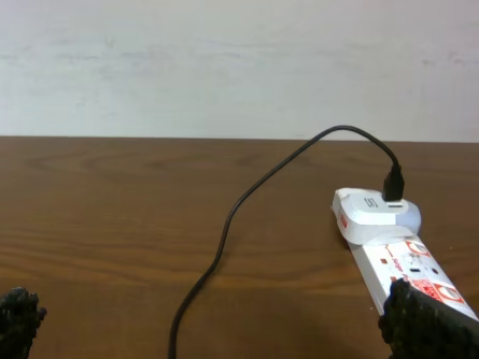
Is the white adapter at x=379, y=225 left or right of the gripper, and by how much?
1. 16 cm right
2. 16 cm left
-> 1
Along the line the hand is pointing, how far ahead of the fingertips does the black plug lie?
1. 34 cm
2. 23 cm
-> 2
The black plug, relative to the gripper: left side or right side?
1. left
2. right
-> 2
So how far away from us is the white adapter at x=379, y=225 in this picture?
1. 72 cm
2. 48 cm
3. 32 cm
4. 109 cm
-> 3
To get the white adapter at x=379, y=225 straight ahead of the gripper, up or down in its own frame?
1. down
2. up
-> 1
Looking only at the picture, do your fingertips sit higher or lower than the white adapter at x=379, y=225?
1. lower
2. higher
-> 1
